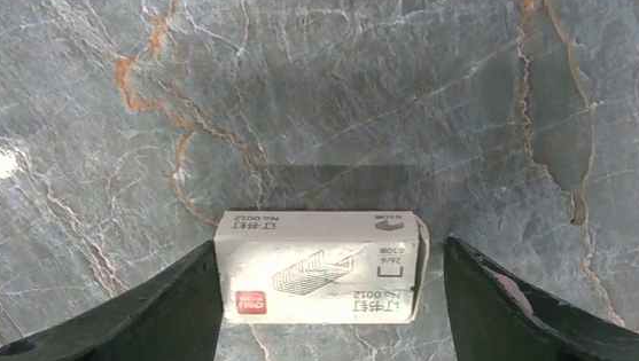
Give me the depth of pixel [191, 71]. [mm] 127 millimeters
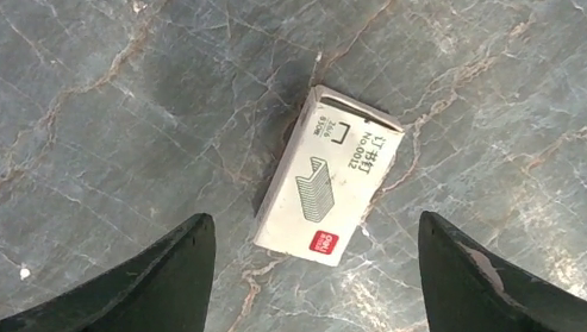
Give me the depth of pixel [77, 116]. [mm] 165 millimeters
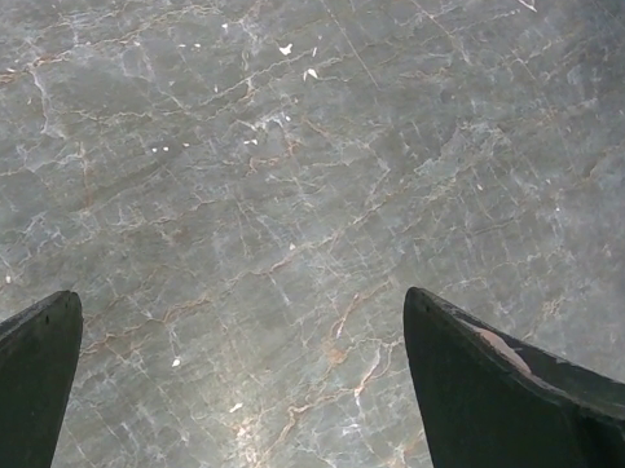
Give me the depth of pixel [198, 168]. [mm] 352 millimeters
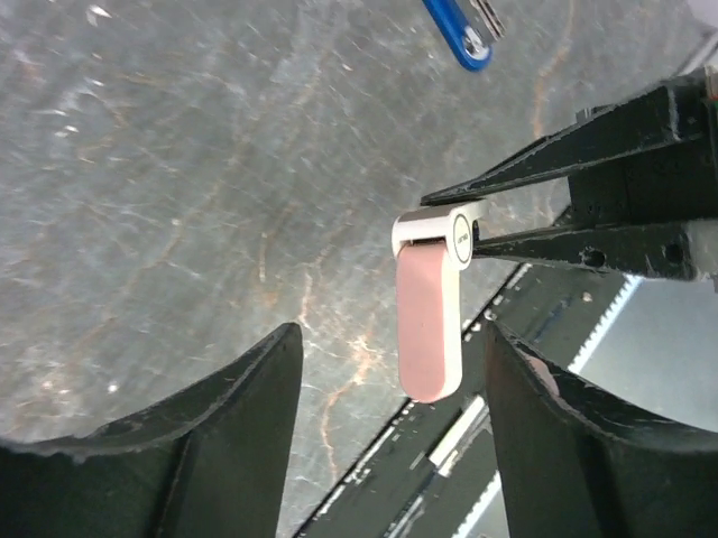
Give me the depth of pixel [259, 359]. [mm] 110 millimeters
